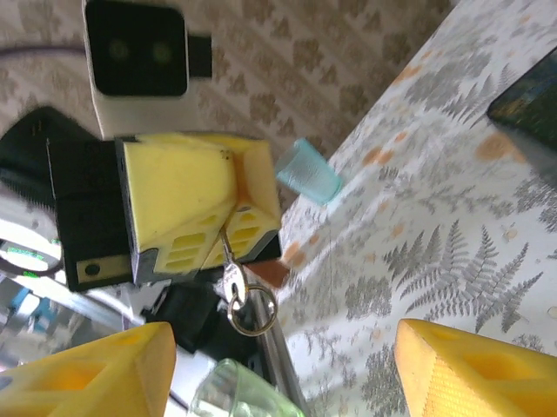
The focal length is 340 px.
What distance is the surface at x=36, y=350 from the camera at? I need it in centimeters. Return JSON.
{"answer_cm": 112.2}
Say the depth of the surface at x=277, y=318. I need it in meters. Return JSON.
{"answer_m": 0.474}
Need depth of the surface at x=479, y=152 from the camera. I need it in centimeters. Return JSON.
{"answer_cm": 35.5}
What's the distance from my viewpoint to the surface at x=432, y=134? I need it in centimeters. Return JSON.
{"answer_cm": 44.5}
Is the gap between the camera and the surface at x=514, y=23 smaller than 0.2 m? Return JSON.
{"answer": false}
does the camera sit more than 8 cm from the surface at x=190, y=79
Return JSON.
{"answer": true}
